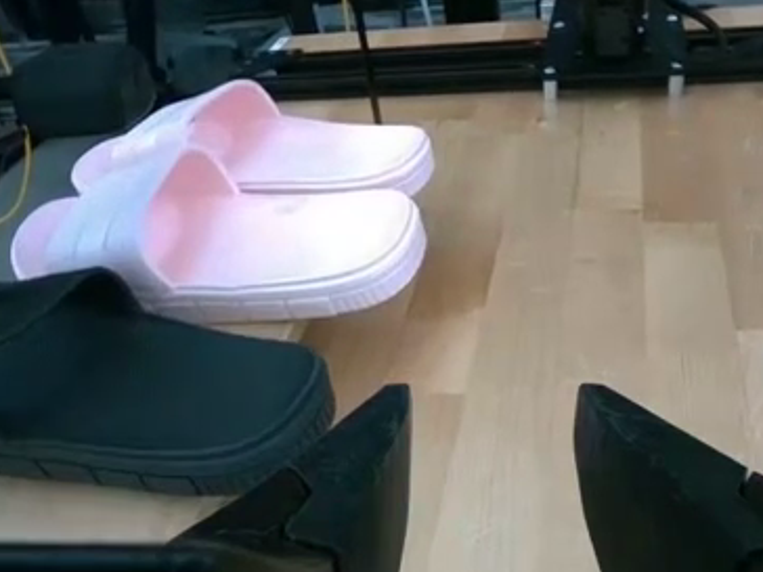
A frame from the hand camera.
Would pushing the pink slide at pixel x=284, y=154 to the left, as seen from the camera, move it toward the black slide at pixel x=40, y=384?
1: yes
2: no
1: yes
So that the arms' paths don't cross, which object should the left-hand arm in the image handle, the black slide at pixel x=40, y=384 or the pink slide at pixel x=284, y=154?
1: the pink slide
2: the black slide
2: the black slide
